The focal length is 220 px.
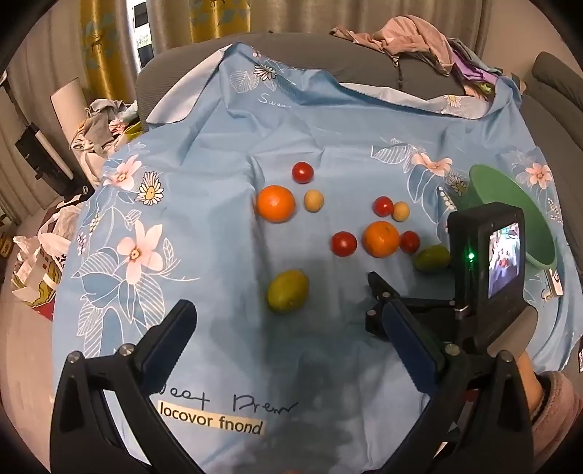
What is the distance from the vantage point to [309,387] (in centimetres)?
14.5

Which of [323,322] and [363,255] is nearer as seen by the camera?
[323,322]

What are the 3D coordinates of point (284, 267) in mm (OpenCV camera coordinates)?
(-8, 30, 236)

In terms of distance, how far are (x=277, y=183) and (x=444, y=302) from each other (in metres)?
0.261

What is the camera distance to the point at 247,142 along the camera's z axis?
37.2cm

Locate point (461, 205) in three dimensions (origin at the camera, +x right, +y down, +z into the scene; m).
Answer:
(0.255, -0.050, 0.264)

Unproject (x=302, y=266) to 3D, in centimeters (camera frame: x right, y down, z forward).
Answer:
(1.1, 3.0, 23.8)

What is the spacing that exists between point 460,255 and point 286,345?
0.153 meters

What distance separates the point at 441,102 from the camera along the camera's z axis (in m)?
0.456

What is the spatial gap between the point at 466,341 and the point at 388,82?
2.204 ft

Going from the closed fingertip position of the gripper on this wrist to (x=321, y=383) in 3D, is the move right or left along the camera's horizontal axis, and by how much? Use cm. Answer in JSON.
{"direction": "right", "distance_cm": 2.3}

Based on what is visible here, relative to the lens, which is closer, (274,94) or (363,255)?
(363,255)

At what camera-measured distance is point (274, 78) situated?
453 millimetres

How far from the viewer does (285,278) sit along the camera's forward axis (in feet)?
0.654

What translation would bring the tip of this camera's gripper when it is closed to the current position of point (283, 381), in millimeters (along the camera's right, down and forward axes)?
(-7, 77, 19)

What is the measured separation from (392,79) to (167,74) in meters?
0.631

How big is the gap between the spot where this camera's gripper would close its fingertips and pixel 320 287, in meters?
0.098

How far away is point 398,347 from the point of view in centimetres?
8.8

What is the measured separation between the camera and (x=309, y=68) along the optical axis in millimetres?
444

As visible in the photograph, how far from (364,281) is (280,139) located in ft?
0.852

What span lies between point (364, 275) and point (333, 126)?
333 mm

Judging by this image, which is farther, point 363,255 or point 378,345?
point 363,255

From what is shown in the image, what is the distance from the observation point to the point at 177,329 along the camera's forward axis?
8.5 cm

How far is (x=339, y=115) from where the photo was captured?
46.5 centimetres

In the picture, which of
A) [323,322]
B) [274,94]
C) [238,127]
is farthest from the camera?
[274,94]

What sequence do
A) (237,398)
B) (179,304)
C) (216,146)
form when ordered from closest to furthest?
(179,304) < (237,398) < (216,146)

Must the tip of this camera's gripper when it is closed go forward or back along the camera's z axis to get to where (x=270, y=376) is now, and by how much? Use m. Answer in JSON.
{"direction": "forward", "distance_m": 0.026}
